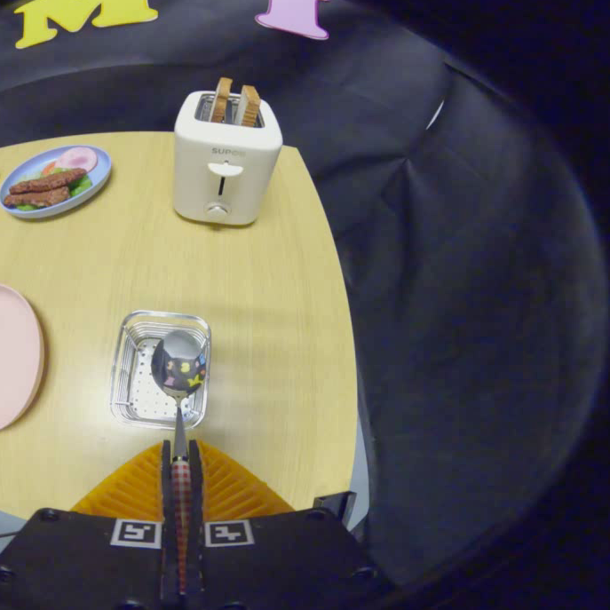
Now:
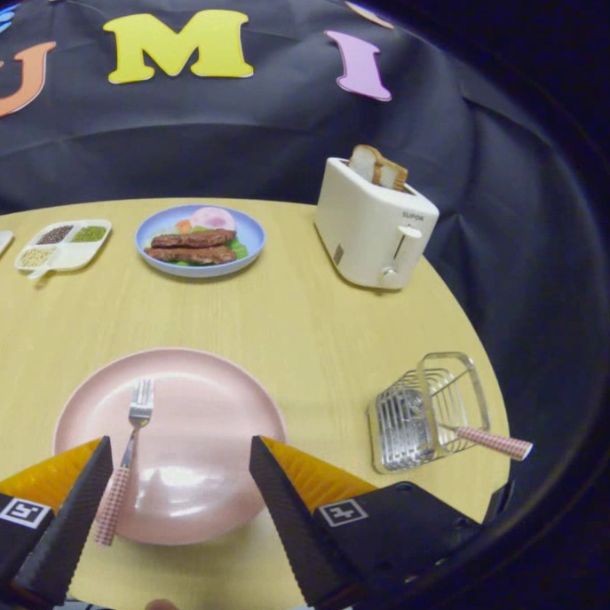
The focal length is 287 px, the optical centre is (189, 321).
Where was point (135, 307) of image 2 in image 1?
out of view
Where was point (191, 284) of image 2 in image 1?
[33, 224]
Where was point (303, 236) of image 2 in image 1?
[162, 167]
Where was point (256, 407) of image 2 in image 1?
[32, 331]
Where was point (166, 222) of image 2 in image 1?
[34, 167]
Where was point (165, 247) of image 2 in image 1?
[18, 193]
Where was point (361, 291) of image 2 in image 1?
[194, 225]
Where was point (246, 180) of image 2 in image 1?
[141, 112]
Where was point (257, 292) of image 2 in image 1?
[81, 228]
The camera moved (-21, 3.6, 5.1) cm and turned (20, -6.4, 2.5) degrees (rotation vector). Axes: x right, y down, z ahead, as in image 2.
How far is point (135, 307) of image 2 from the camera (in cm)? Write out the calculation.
Same point in image 1: out of view, so can't triangulate
Depth by eye ≈ 36.2 cm
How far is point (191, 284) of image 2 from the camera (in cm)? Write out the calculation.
Same point in image 1: (33, 224)
Lens distortion: too large to triangulate
Depth by eye ≈ 39.1 cm
